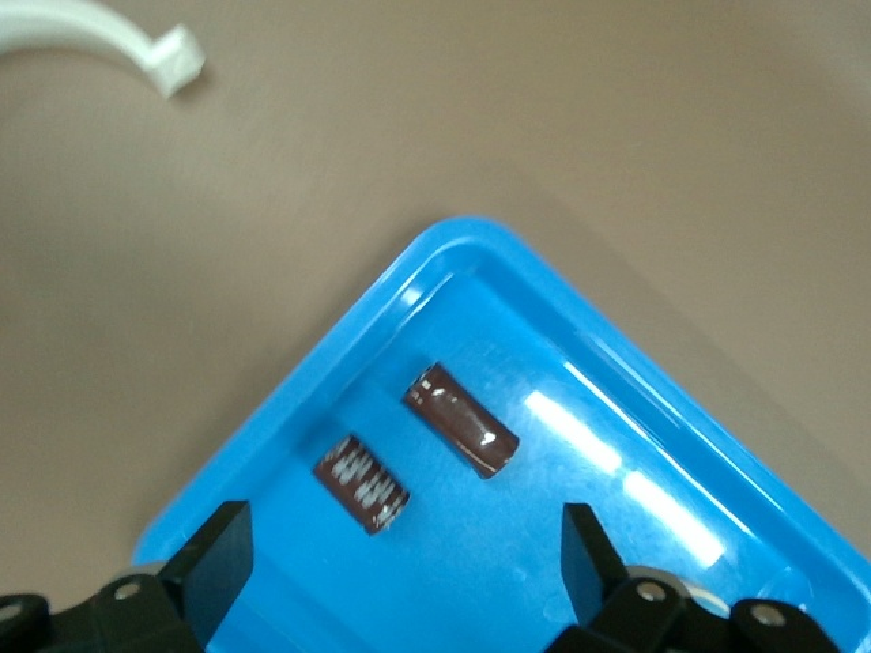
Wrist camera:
Q1. If the camera had to face the white C-shaped clip squarely, which way would it rotate, left or right?
A1. left

Q2. If the two objects switched spots, which would shift right in the camera's view, the white C-shaped clip or the dark electrolytic capacitor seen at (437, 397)?
A2. the white C-shaped clip

Q3. When a scanner sweeps this picture from top to bottom, does it reach the white C-shaped clip earlier than the dark electrolytic capacitor?
A3. yes

